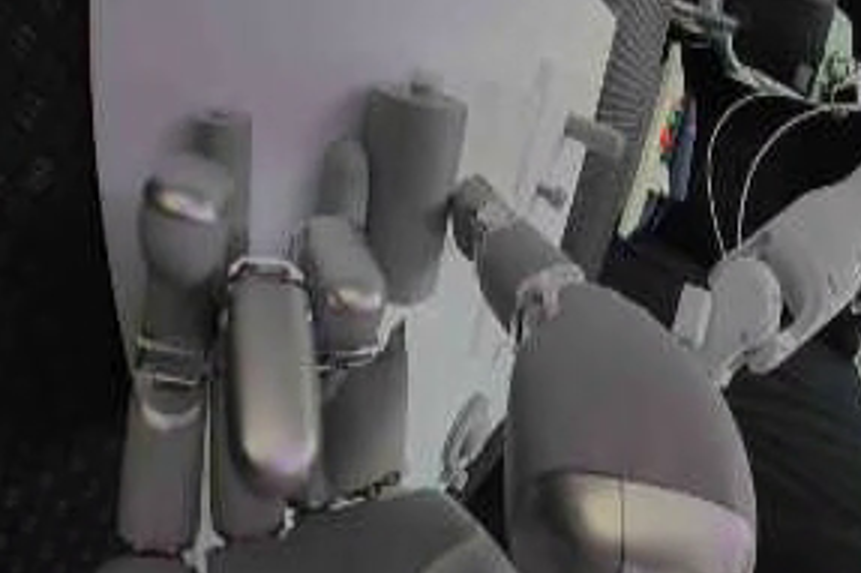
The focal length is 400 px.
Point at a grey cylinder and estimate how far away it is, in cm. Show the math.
Location: (412, 133)
Edges: (370, 192), (451, 192)
Size in pixels = 451 − 370 = 81 px
Real size ≈ 2.6 cm
Depth = focal length × real size / size in pixels = 400 × 2.6 / 81 = 12.8 cm
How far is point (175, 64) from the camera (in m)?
0.081
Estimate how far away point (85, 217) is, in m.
0.079
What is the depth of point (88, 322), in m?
0.086
